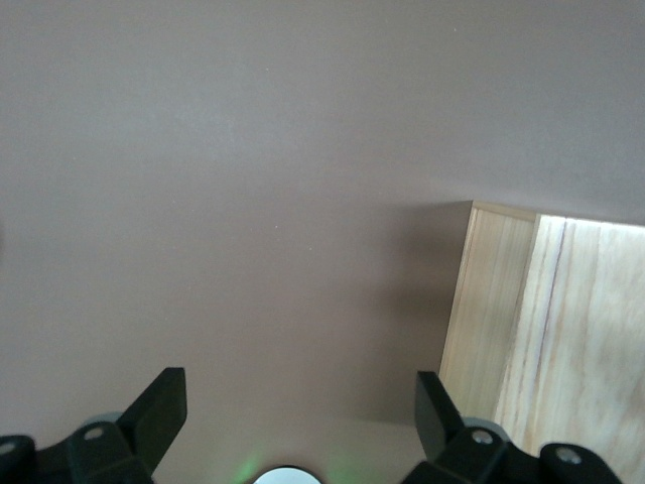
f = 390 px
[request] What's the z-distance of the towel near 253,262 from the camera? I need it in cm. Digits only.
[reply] No towel visible
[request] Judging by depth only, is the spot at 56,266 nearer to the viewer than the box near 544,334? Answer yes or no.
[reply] No
